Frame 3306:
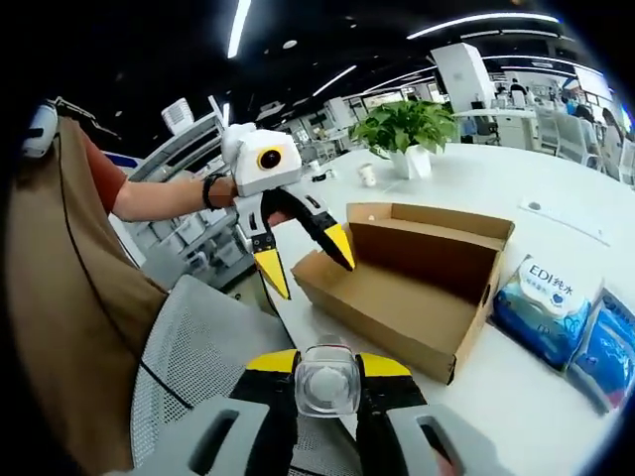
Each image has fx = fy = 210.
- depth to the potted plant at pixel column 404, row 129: 55.1cm
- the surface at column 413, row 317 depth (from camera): 28.0cm
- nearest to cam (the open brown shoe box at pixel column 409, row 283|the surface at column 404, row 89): The open brown shoe box at pixel column 409, row 283
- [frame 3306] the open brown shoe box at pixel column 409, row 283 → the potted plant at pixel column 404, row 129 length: 51.1cm
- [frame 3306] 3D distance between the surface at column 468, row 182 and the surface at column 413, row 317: 50.4cm
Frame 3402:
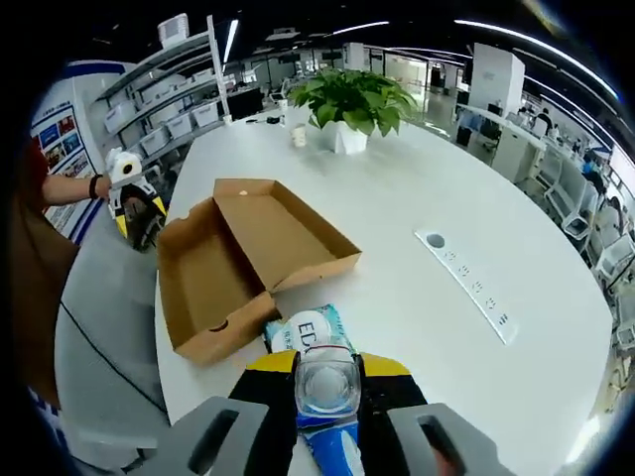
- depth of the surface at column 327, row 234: 37.2cm
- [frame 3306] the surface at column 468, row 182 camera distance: 51.7cm
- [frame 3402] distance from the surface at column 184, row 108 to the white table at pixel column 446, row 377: 595.8cm
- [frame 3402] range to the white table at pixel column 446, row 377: 23.0cm
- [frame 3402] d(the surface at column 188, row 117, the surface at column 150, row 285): 210.9cm
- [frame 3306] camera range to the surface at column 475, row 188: 47.6cm
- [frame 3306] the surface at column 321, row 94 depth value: 468.1cm
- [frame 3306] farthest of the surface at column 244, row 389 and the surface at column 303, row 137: The surface at column 303, row 137
